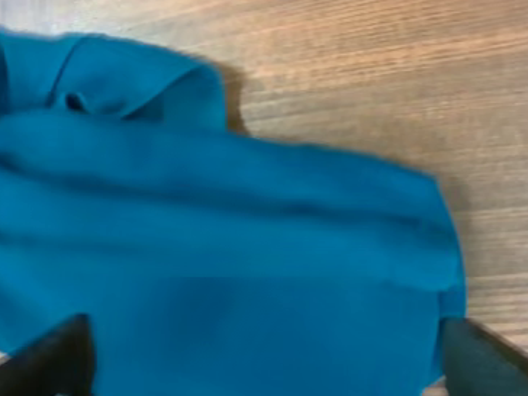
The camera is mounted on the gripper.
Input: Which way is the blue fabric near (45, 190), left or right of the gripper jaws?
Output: left
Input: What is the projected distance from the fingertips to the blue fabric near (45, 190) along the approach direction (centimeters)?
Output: 17.6 cm
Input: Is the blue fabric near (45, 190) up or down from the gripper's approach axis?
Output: down
